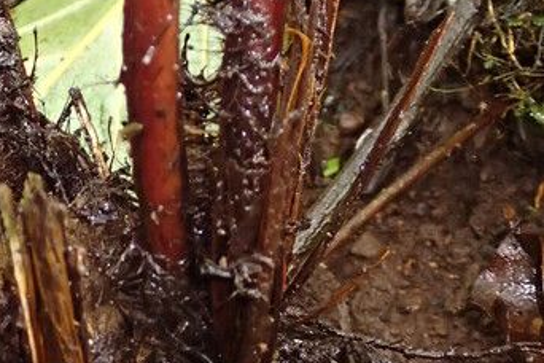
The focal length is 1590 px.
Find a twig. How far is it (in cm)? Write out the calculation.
Location: (414, 175)
Endpoints: (326, 250), (503, 102)
Apparent span = √((503 - 326)² + (250 - 102)²) = 231 px
Physical span ≈ 4.5 cm
Distance from the camera = focal length × physical span / apparent span = 1590 × 4.5 / 231 = 31.0 cm
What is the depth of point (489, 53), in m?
0.32
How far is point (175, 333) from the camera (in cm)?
26.4
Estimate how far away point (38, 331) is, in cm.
25.1
